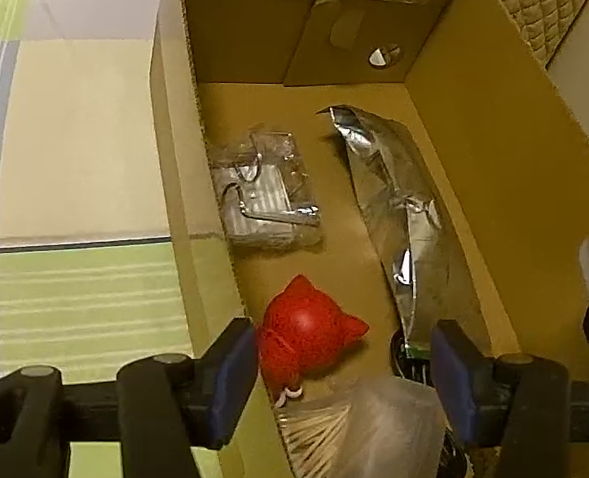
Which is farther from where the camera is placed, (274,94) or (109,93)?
(274,94)

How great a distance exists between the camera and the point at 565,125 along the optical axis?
0.327 metres

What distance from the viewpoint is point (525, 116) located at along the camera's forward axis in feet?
1.176

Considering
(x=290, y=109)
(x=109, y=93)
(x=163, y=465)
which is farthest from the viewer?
(x=290, y=109)

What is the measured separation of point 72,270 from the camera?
1.108 feet

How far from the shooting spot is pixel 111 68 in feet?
1.368

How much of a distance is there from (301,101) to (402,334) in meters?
0.204

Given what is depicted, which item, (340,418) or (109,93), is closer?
(340,418)

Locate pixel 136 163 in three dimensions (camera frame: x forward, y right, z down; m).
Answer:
(0.385, -0.103, -0.048)

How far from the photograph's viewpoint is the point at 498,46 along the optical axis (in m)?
0.374

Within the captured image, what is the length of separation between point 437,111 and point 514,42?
0.102m

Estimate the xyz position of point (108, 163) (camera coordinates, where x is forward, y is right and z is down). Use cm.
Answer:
(37.9, -12.1, -4.7)

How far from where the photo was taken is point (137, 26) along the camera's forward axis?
1.462ft

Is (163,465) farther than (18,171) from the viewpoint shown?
No

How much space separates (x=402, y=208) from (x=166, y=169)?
14.1 cm

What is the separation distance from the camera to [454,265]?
14.22 inches

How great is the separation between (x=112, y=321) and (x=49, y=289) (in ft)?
0.136

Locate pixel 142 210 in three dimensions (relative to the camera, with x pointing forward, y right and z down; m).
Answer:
(0.370, -0.094, -0.017)

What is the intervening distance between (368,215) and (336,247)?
0.030m

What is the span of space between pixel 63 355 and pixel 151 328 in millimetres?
53

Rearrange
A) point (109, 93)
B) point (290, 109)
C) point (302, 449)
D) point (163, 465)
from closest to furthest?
point (163, 465) < point (302, 449) < point (109, 93) < point (290, 109)

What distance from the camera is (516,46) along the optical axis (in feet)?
1.169

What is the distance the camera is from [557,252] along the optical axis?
345 mm
